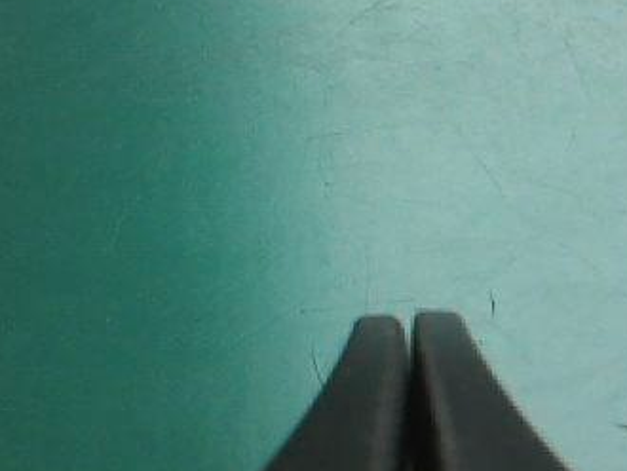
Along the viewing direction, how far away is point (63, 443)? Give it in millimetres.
251
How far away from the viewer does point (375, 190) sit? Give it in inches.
11.1
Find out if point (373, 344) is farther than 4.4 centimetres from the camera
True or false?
true
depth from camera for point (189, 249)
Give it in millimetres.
275
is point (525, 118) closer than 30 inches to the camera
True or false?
true
